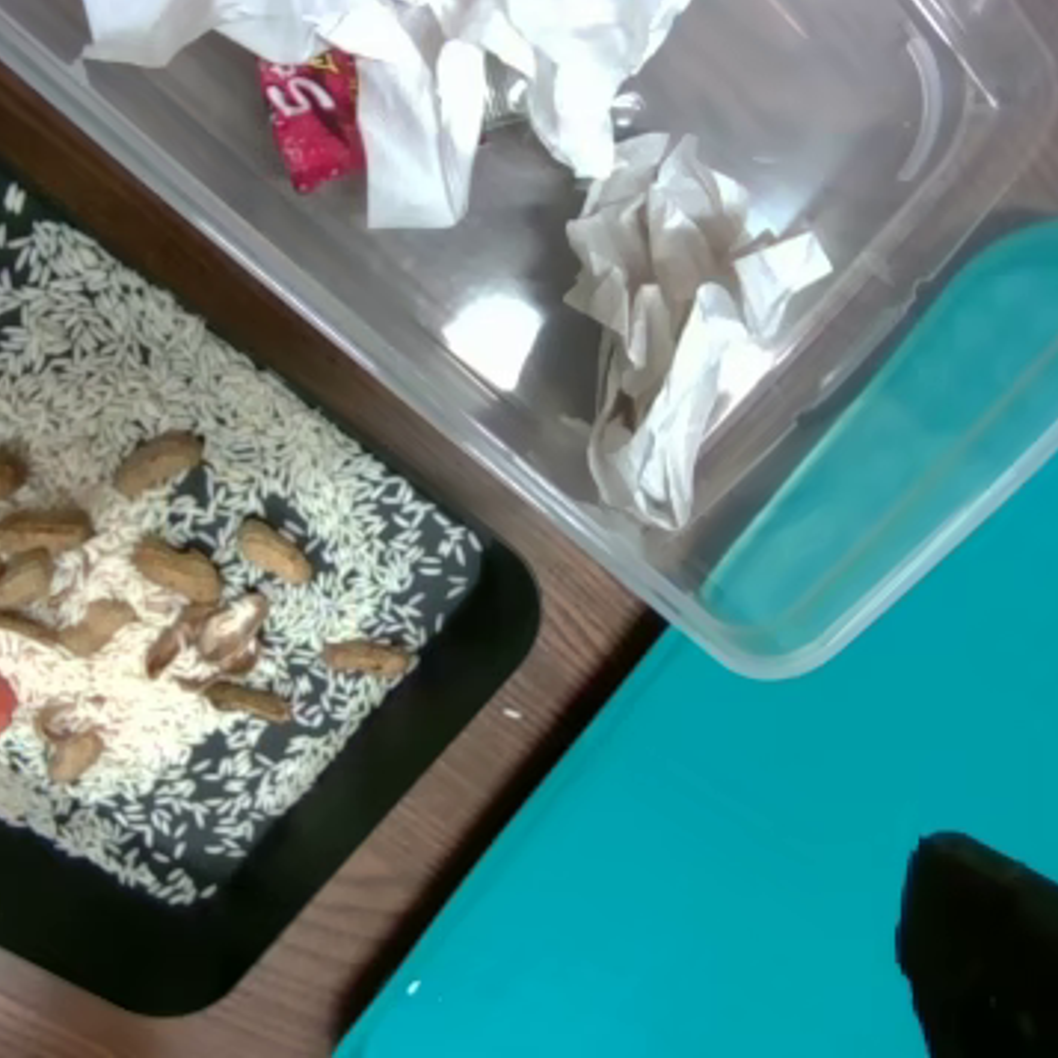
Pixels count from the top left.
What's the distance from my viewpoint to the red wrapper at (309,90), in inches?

approx. 8.8 inches

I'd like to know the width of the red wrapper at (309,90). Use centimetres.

approx. 2.0 centimetres

